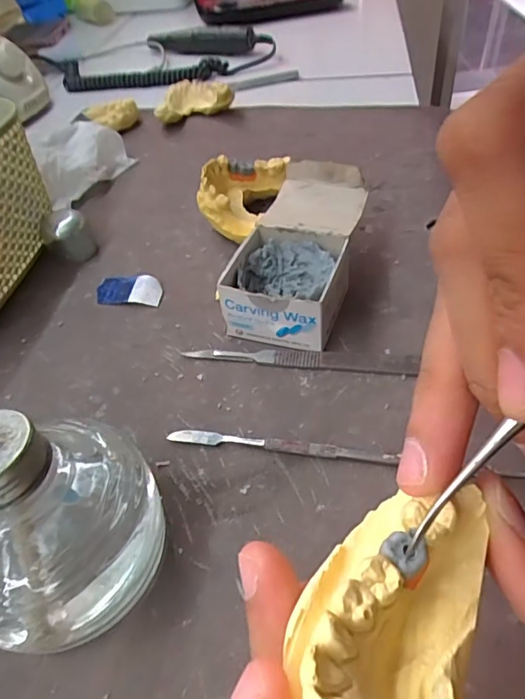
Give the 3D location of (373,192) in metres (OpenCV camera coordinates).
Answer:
(0.079, -0.112, 0.358)

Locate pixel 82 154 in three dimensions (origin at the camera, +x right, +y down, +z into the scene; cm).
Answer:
(-13.9, -15.1, 38.8)

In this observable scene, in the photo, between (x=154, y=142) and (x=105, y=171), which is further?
(x=154, y=142)

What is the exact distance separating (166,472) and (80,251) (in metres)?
0.18

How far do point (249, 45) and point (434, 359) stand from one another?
59.4 centimetres

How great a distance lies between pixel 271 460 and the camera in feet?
0.71

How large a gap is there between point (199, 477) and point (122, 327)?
11.0cm

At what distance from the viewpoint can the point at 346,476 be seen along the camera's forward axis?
209mm

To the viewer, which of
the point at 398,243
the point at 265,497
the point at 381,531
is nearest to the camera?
the point at 381,531

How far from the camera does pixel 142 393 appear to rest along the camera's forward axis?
0.25 meters

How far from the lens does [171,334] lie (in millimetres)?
277

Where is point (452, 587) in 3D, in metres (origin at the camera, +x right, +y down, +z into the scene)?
(0.037, 0.046, 0.098)

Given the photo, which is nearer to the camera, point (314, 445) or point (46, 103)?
point (314, 445)

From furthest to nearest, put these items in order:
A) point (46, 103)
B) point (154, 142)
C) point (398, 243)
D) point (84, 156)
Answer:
point (46, 103) → point (154, 142) → point (84, 156) → point (398, 243)

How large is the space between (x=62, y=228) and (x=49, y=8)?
1.949 ft

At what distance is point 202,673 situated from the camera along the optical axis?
0.16 meters

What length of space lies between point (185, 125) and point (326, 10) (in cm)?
35.5

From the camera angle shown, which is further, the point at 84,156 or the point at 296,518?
the point at 84,156

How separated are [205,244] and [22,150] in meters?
0.12

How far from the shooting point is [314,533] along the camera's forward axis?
0.19 m

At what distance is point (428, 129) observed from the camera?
0.41 m

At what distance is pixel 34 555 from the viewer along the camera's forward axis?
157 millimetres

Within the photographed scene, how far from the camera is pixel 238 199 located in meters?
0.33
